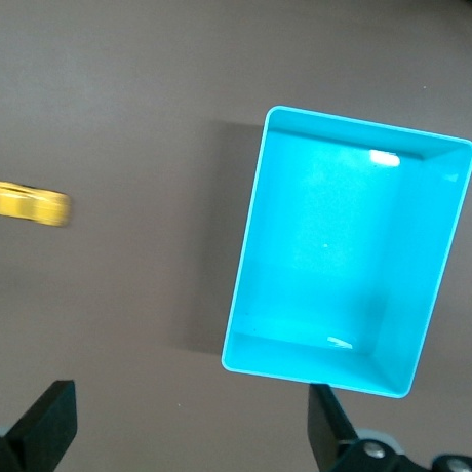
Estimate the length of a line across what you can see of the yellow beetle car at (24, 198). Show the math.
Real span ≈ 4.5 cm
Edge pixels: (20, 217), (27, 186)
Span in the image = √((27 - 20)² + (217 - 186)²) = 32 px
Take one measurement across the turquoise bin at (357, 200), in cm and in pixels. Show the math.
Real span ≈ 25.4 cm
Edge pixels: (244, 235), (443, 272)
Span in the image = √((443 - 244)² + (272 - 235)²) = 202 px
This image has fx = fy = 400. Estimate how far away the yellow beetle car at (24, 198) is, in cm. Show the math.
Distance = focal length · real span / span in the image = 400 · 4.5 / 32 = 56.2 cm
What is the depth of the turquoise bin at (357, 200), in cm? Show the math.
Distance = focal length · real span / span in the image = 400 · 25.4 / 202 = 50.3 cm
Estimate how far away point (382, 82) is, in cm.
52.7
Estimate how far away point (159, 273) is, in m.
0.577
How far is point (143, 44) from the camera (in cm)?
52.2
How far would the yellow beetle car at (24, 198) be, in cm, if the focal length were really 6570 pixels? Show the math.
Distance = focal length · real span / span in the image = 6570 · 4.5 / 32 = 923.9 cm
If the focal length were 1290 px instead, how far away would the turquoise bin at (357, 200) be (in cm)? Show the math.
Distance = focal length · real span / span in the image = 1290 · 25.4 / 202 = 162.2 cm
